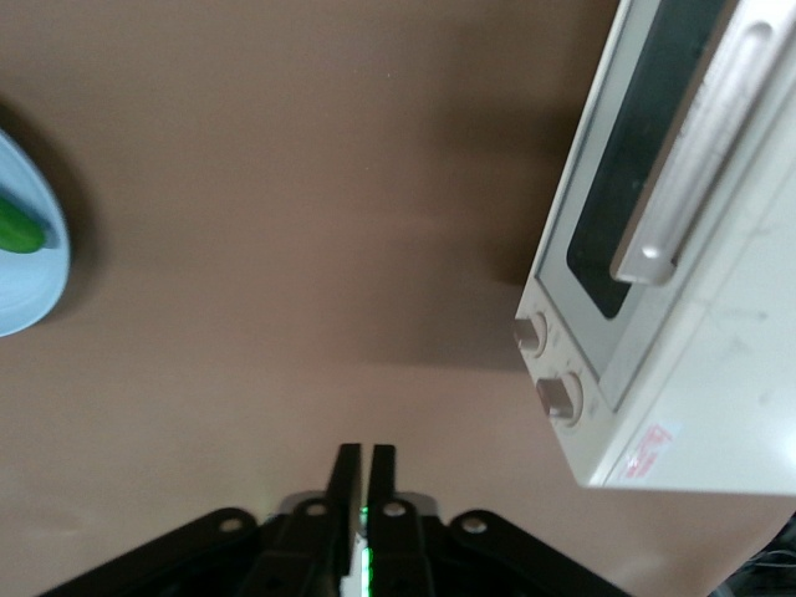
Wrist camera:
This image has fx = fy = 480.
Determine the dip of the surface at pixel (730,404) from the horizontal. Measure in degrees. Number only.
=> 1
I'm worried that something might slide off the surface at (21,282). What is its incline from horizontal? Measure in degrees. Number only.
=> 16
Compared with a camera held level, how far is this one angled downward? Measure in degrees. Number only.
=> 57
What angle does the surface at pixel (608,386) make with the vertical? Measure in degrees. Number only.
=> 3
